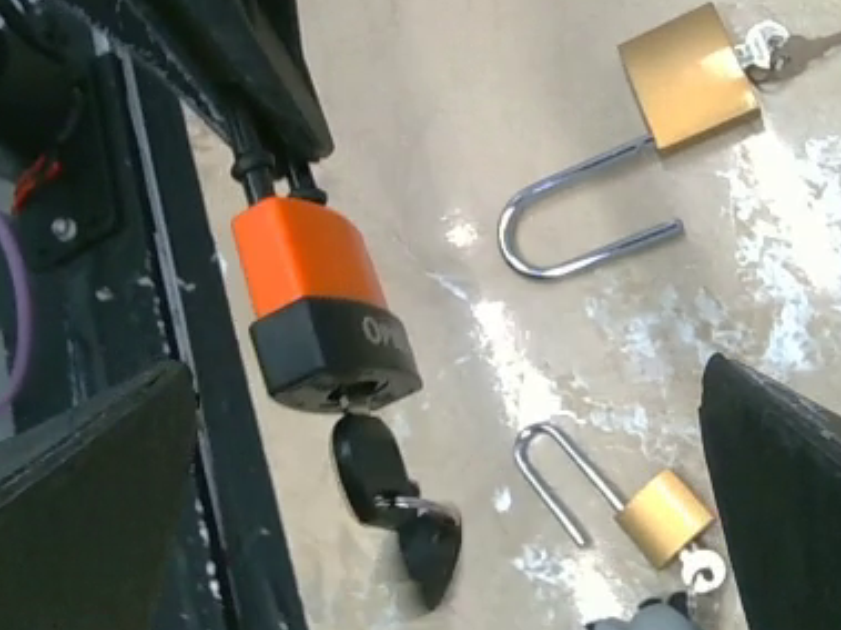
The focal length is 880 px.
Would moving the gripper 46 mm in its pointing direction leave it still before the padlock at (664, 515)? -> yes
Check the distance from my fingertips to the key at (797, 49). -> 280 mm
Is the padlock at (664, 515) to your left, gripper-wise? -> no
